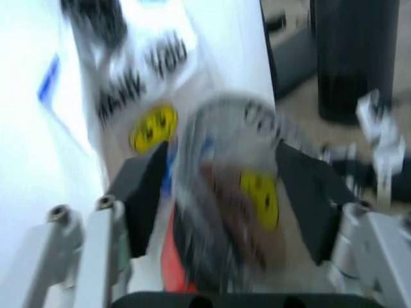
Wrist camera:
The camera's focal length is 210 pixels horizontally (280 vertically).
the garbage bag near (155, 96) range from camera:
43.0 cm.
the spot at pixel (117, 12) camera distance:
37.1 cm.
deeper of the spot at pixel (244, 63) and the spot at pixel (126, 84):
The spot at pixel (244, 63).
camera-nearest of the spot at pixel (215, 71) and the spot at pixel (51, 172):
The spot at pixel (51, 172).
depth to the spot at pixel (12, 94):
32.4 cm.
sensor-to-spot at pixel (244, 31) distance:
64.3 cm.
